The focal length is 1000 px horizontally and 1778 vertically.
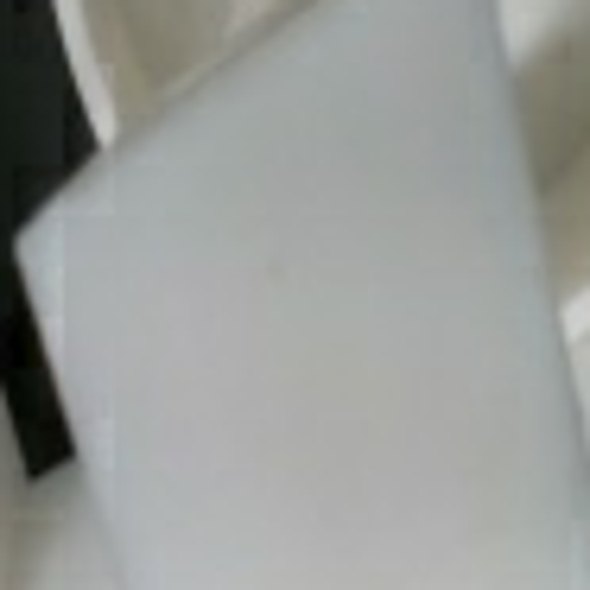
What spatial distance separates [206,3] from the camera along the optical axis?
15.4cm

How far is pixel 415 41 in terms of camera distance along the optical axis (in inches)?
2.66

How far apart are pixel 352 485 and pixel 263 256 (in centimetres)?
1.3

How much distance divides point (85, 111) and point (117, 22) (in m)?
0.02

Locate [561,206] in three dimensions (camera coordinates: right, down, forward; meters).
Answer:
(0.040, -0.008, 0.159)

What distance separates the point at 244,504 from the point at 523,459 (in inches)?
0.81

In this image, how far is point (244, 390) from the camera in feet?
0.24

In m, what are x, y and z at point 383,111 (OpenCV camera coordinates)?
(0.006, -0.007, 0.069)

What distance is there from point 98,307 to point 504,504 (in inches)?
1.22

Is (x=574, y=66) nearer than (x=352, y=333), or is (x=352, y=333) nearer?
(x=352, y=333)

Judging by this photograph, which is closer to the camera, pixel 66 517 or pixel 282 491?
pixel 282 491

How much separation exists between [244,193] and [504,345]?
2.0 centimetres

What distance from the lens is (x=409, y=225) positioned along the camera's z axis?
0.07 m

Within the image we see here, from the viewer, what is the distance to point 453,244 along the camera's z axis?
7.2 cm

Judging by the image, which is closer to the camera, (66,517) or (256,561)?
(256,561)

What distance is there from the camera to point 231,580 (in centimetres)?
7.8

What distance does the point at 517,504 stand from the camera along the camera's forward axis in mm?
78

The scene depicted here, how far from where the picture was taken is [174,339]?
2.83 inches

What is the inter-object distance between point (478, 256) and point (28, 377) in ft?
0.39

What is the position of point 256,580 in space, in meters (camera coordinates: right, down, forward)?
(-0.003, 0.012, 0.078)

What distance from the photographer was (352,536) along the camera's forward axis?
0.08m
